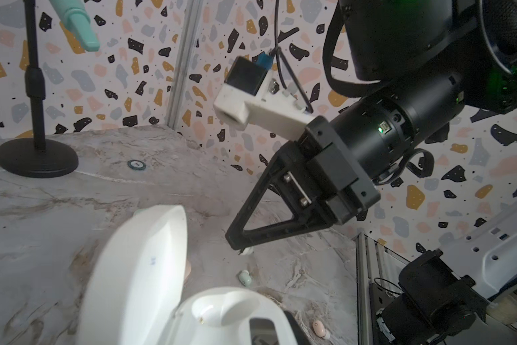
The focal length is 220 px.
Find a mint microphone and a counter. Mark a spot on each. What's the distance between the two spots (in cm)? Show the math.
Mint microphone: at (76, 21), depth: about 26.7 cm
Counter: at (0, 231), depth: about 28.9 cm
Difference in the image plane: about 26.1 cm
Depth difference = 28.9 - 26.7 = 2.2 cm
Distance = sqrt(difference in the image plane^2 + depth difference^2) = sqrt(26.1^2 + 2.2^2) = 26.2 cm
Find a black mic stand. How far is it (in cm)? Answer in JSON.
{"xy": [32, 91], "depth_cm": 34.9}
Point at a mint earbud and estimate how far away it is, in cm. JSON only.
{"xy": [244, 277], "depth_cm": 36.1}
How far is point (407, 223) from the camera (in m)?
0.617
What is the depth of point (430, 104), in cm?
16.2
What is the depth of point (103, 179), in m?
0.443
